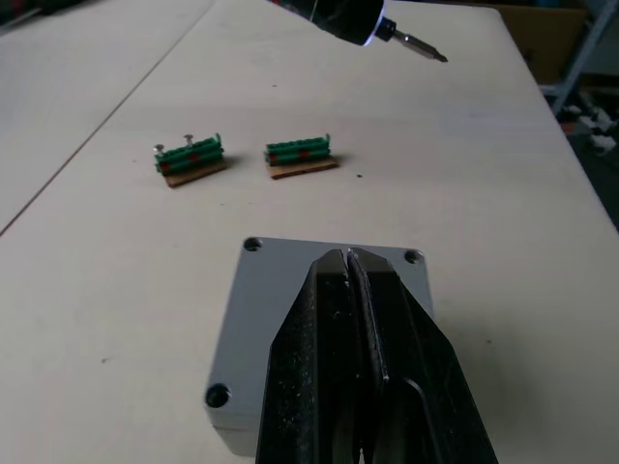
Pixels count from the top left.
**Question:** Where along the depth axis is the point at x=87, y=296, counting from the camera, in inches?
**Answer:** It's roughly 8.1 inches from the lens.

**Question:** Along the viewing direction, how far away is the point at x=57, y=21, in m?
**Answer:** About 0.468 metres.

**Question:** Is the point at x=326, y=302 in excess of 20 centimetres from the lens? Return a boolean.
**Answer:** false

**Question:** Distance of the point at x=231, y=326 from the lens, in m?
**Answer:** Maybe 0.135 metres.

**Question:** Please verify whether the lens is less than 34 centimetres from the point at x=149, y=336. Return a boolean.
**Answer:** true

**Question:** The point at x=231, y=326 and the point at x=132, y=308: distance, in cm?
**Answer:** Close to 9.4 centimetres.

